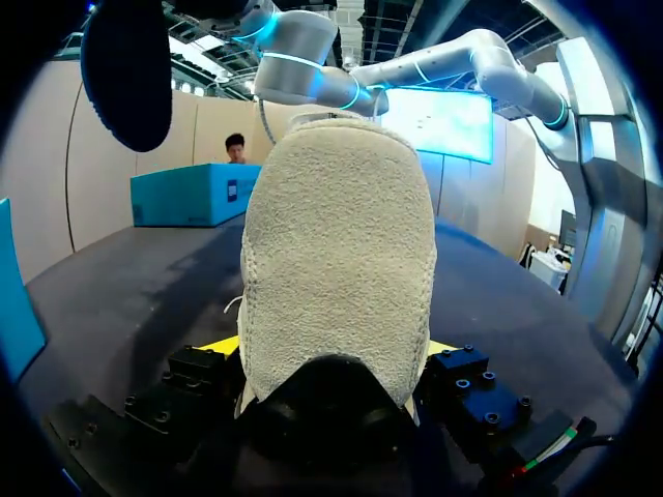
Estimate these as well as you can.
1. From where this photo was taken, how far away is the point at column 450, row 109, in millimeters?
About 1412 mm.
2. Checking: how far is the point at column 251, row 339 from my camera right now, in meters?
About 0.062 m.
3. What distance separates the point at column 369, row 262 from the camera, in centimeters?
About 6.1 cm.
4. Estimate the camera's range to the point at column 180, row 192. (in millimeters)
About 399 mm.
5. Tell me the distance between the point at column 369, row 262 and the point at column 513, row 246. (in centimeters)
About 298.4 cm.
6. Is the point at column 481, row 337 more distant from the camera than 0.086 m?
Yes.
